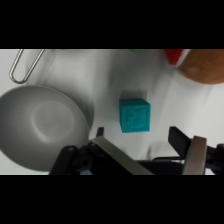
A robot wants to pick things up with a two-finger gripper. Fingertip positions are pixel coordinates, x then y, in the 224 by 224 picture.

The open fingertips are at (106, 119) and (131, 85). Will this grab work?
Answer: No

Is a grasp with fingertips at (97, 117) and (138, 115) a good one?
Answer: No

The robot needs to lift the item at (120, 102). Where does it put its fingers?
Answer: [[119, 128], [145, 97]]

